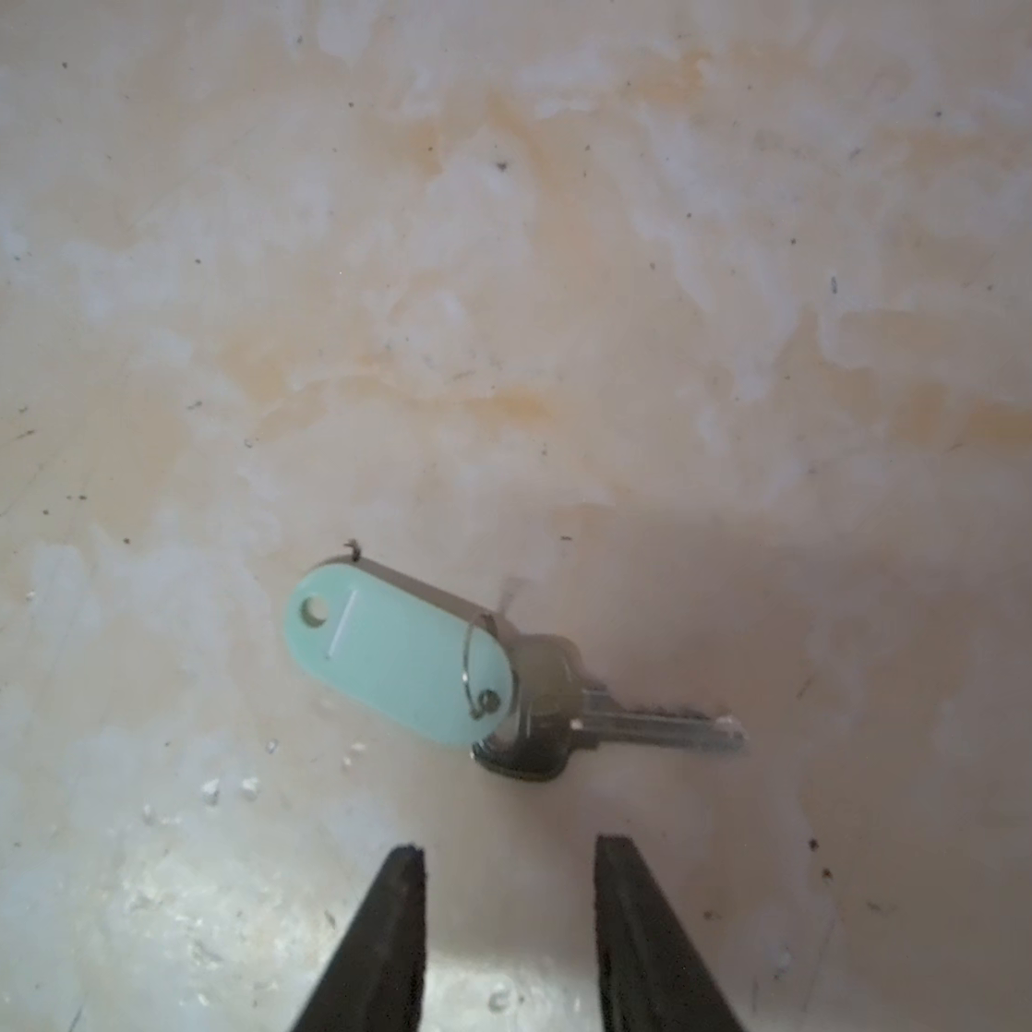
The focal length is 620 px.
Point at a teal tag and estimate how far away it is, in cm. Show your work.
Location: (371, 640)
Edge pixels: (289, 599), (509, 709)
Apparent span = √((509 − 289)² + (709 − 599)²) = 246 px
Real span ≈ 5.0 cm
Distance = focal length × real span ÷ apparent span = 620 × 5.0 ÷ 246 = 12.6 cm
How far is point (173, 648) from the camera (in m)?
0.129
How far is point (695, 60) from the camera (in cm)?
13.0
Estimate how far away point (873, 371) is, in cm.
12.3
